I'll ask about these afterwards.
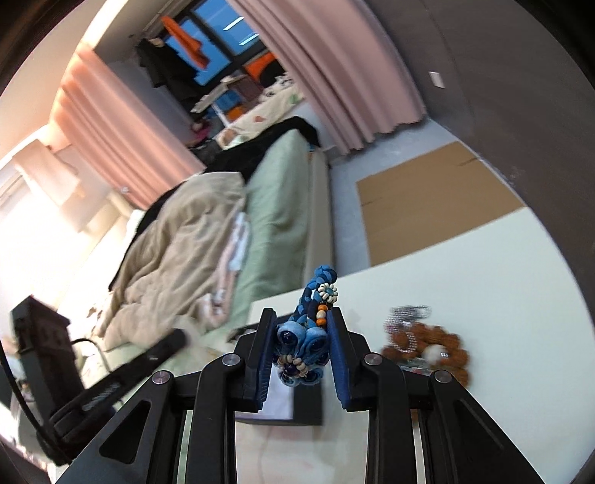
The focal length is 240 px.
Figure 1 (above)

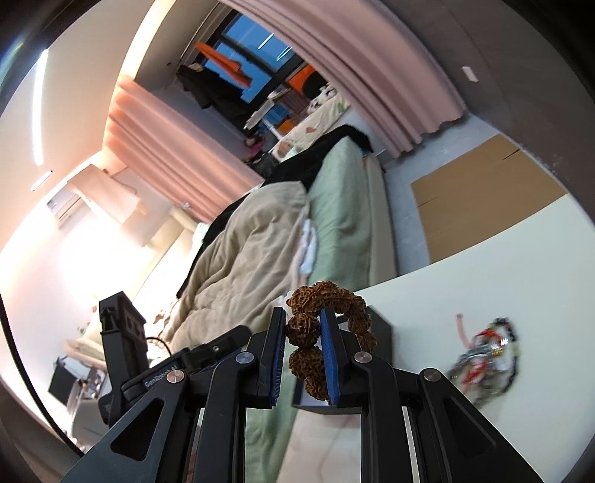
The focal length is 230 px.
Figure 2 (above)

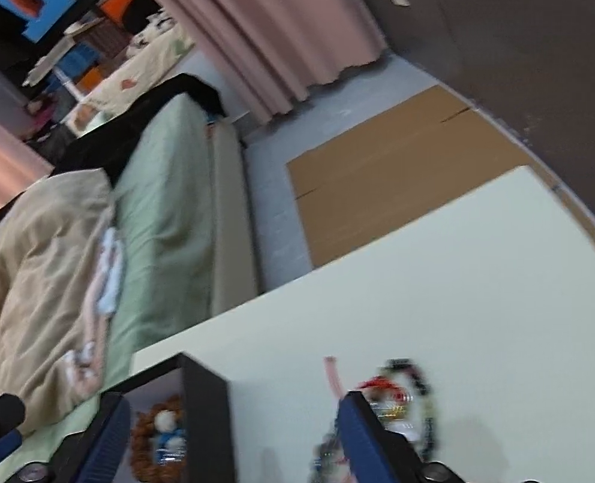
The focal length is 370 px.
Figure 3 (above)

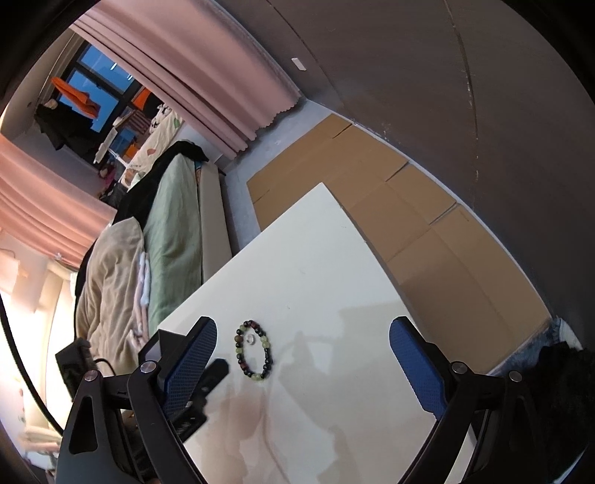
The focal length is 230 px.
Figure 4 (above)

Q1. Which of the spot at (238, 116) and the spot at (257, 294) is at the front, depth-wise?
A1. the spot at (257, 294)

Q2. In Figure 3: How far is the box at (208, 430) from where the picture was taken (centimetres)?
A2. 22.4 cm

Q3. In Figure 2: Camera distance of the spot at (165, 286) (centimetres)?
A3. 189.7 cm

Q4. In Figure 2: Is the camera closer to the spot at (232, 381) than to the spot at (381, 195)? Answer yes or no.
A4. yes

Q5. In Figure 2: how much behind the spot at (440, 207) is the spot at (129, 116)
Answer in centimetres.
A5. 52.5 cm

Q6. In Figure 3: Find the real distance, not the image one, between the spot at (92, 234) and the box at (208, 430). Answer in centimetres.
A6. 51.0 cm

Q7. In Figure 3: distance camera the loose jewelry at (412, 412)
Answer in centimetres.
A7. 20.1 cm

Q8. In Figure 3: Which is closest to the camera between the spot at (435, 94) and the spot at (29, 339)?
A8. the spot at (29, 339)

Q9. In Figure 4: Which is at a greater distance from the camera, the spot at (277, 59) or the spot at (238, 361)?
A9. the spot at (277, 59)

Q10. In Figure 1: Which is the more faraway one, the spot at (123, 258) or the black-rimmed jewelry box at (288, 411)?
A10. the spot at (123, 258)

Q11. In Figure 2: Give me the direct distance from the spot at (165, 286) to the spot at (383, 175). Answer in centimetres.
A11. 210.7 cm

